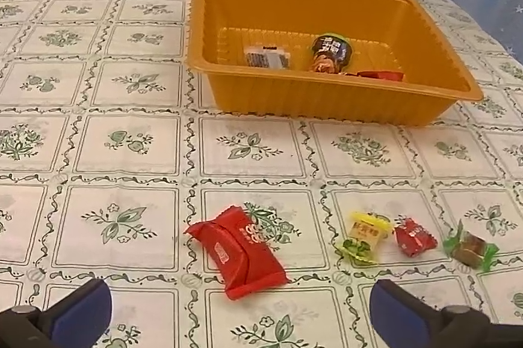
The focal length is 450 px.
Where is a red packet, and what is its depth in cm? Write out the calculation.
Location: (244, 258)
Endpoints: (214, 218), (259, 290)
Size in pixels = √((259 - 214)² + (290 - 218)²) = 85 px
Actual size ≈ 5.2 cm
Distance from the camera = focal length · actual size / size in pixels = 450 · 5.2 / 85 = 27.5 cm
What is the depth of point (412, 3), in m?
0.482
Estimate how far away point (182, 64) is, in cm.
44.9
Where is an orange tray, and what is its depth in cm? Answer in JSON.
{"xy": [238, 11], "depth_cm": 49.3}
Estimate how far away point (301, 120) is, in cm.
40.3
